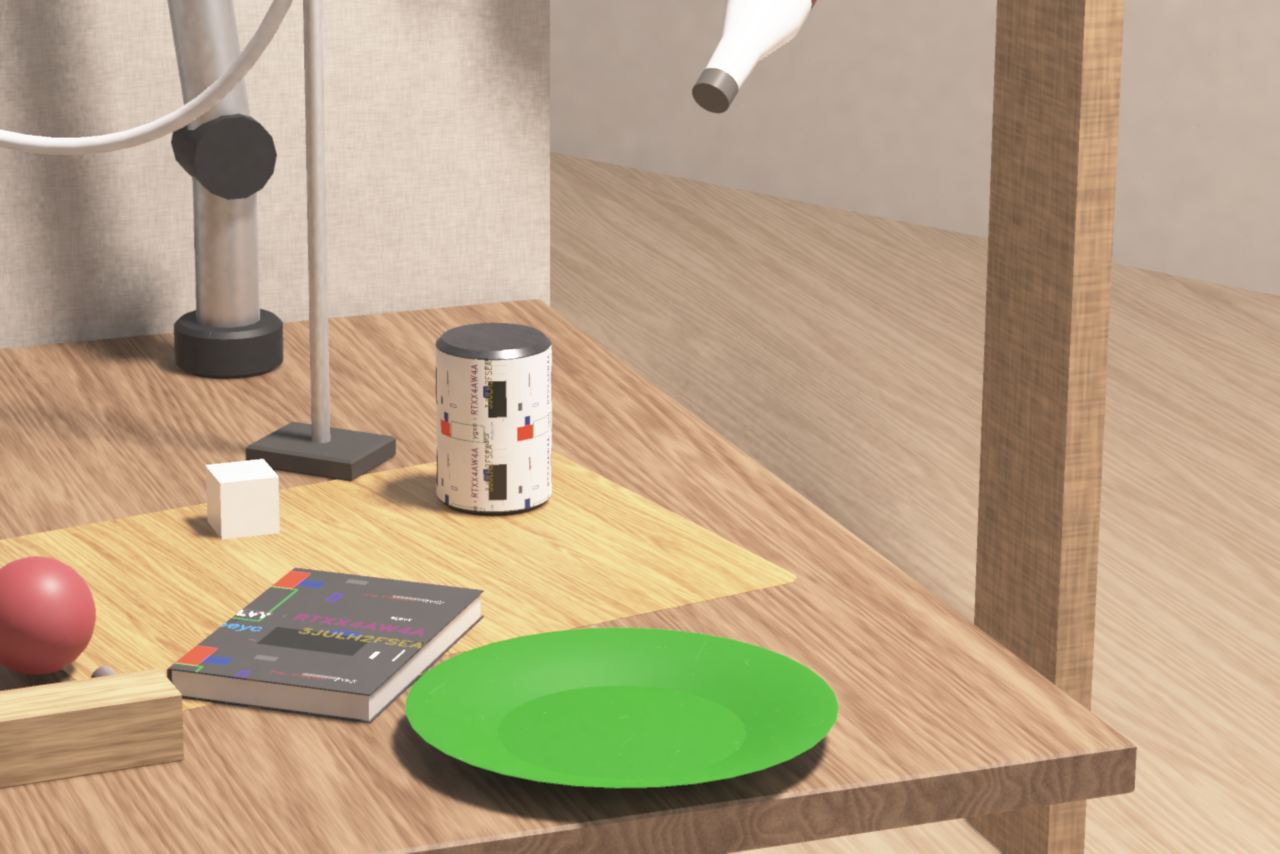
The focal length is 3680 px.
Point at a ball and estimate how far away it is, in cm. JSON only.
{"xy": [43, 615], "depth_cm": 204.2}
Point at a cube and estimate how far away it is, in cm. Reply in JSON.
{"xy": [242, 499], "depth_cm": 230.1}
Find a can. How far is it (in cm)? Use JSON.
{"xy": [493, 419], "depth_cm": 232.7}
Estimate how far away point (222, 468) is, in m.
2.321
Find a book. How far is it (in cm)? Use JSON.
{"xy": [327, 645], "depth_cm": 207.9}
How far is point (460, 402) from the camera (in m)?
2.330
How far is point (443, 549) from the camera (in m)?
2.289
